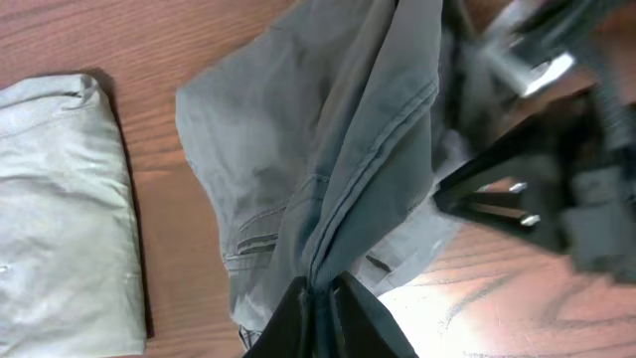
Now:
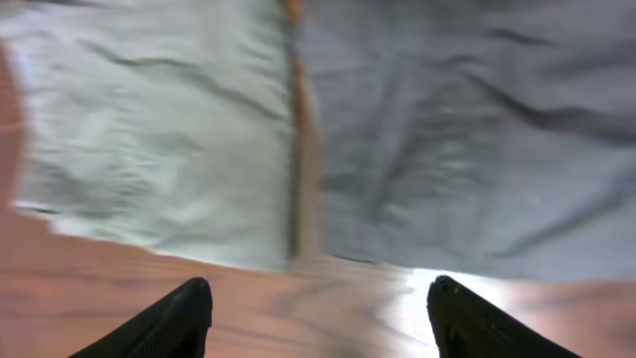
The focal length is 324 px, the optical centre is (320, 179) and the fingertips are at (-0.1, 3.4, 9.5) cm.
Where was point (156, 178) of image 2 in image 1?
[7, 284]
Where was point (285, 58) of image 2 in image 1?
[121, 159]
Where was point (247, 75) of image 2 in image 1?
[86, 177]
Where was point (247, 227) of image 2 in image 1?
[95, 313]
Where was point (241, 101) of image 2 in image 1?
[84, 200]
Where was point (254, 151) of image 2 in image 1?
[97, 240]
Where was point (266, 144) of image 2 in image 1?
[107, 232]
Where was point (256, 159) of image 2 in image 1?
[99, 247]
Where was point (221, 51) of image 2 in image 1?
[63, 161]
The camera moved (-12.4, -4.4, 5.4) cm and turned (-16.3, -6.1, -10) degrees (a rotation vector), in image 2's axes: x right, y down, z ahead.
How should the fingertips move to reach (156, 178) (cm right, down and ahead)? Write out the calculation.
Match in image 1: (7, 284)
Lens distortion: small
Without the rotation = (7, 284) rotated by (16.3, 6.1, 10) degrees = (70, 138)
Shift in x = 70 − 156 = -86 px
Pixels from centre = 70 − 320 = -250 px
Depth = (focal length × move right − pixels from centre × move ahead) ÷ shift = (324 × (-12.4) − (-250) × 5.4) ÷ (-86) = (-4017.6 − (-1350)) ÷ (-86) = -2667.6 ÷ (-86) = 31.0 cm
Right of the camera = (x − centre x) × depth ÷ focal length = (156 − 320) × 31.0 ÷ 324 = -15.7 cm
Down from the camera = (y − centre y) × depth ÷ focal length = (178 − 179) × 31.0 ÷ 324 = -0.1 cm
From the fingertips = (right, down, depth) − fingertips = (-15.7, -0.1, 31.0) − (-0.1, 3.4, 9.5) = (-15.6, -3.5, 21.5) cm
Between the fingers? no
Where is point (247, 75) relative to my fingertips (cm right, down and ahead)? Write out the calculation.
Match in image 1: (86, 177)
Lens distortion: small
Without the rotation = (86, 177) rotated by (16.3, 6.1, 10) degrees = (135, 48)
Shift in x = 135 − 247 = -112 px
Pixels from centre = 135 − 320 = -185 px
Depth = (focal length × move right − pixels from centre × move ahead) ÷ shift = (324 × (-12.4) − (-185) × 5.4) ÷ (-112) = (-4017.6 − (-999)) ÷ (-112) = -3018.6 ÷ (-112) = 27.0 cm
Right of the camera = (x − centre x) × depth ÷ focal length = (247 − 320) × 27.0 ÷ 324 = -6.1 cm
Down from the camera = (y − centre y) × depth ÷ focal length = (75 − 179) × 27.0 ÷ 324 = -8.7 cm
From the fingertips = (right, down, depth) − fingertips = (-6.1, -8.7, 27.0) − (-0.1, 3.4, 9.5) = (-6.0, -12.1, 17.5) cm
Between the fingers? no
